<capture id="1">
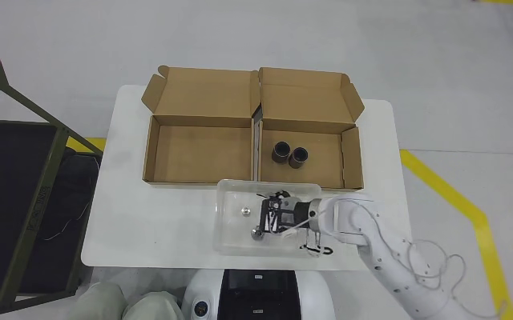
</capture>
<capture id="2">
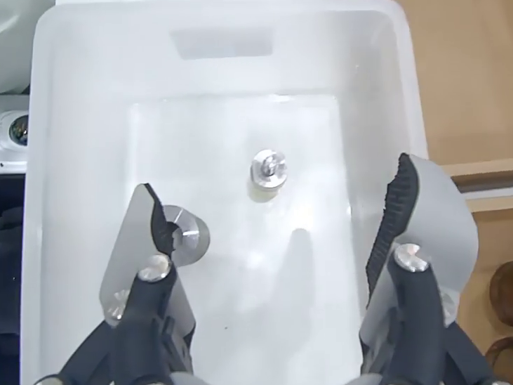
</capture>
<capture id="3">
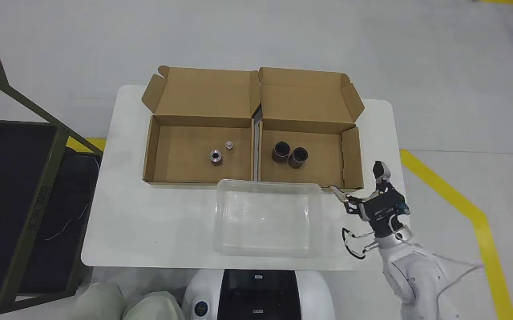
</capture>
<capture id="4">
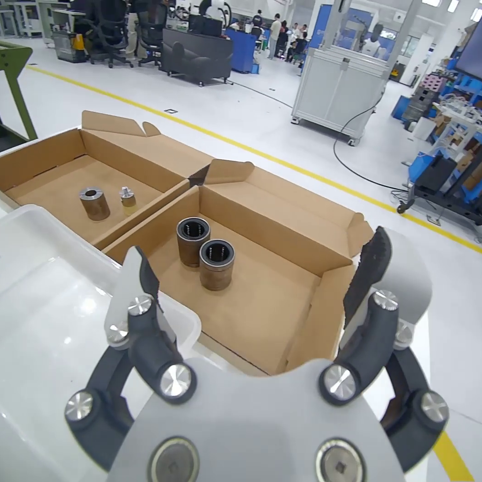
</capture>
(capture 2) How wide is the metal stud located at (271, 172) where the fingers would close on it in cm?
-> 2.3cm
